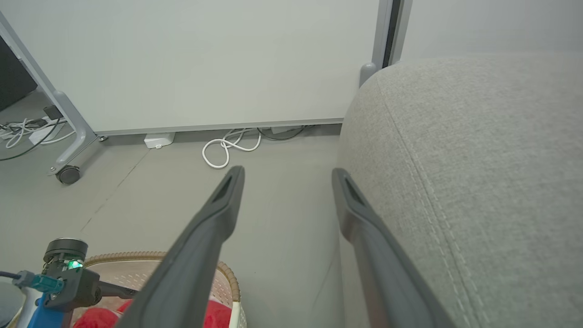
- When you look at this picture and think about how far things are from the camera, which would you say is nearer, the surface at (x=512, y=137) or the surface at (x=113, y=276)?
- the surface at (x=512, y=137)
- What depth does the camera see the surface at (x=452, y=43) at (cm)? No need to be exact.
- about 52 centimetres
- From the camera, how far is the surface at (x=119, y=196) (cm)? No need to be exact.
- about 64 centimetres
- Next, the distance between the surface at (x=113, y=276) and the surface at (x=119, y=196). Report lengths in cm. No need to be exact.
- about 37 centimetres
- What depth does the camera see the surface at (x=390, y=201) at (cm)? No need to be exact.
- about 17 centimetres
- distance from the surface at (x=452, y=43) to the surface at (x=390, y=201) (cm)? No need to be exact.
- about 58 centimetres
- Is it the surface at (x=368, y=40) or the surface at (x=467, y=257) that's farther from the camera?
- the surface at (x=368, y=40)
